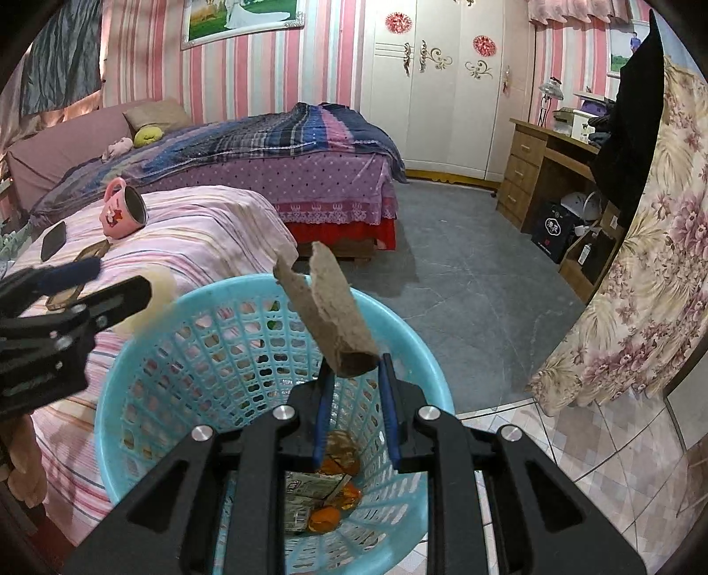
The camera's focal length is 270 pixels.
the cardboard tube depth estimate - 0.10 m.
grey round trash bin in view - No.
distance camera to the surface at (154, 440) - 0.16 m.
